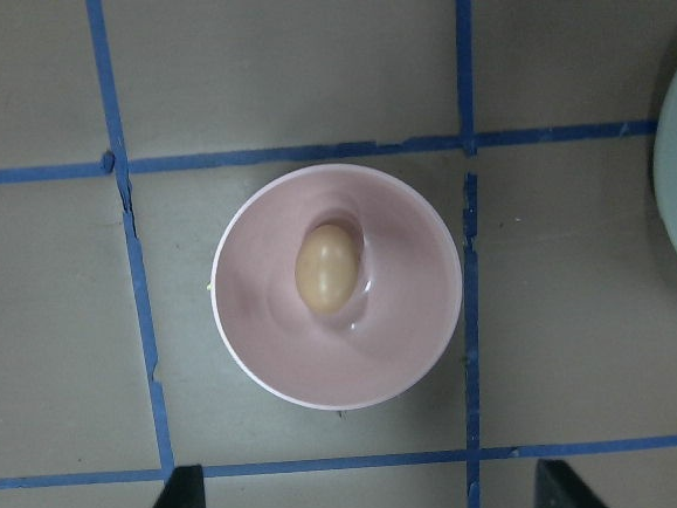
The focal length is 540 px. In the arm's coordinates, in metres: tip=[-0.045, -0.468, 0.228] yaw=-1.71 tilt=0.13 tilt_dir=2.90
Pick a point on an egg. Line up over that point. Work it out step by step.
Egg: at (326, 268)
Spot straight below the gripper: (346, 299)
Error right in the picture ≈ -0.013 m
Error up in the picture ≈ 0.020 m
Picture right, in the arm's axes = (cos(yaw), sin(yaw)) = (cos(-1.71), sin(-1.71)) = (-0.139, -0.990)
Picture up, in the arm's axes = (-sin(yaw), cos(yaw)) = (0.990, -0.139)
Move = error right × picture right + error up × picture up = -0.013 × (-0.139, -0.990) + 0.020 × (0.990, -0.139) = (0.022, 0.010) m
Goal = tip + move = (-0.045, -0.468) + (0.022, 0.010) = (-0.023, -0.458) m
Length of the move = √(0.022² + 0.010²) = 0.024 m
Lined up to begin with (within 0.02 m)? 0.024 ≥ 0.02, so no
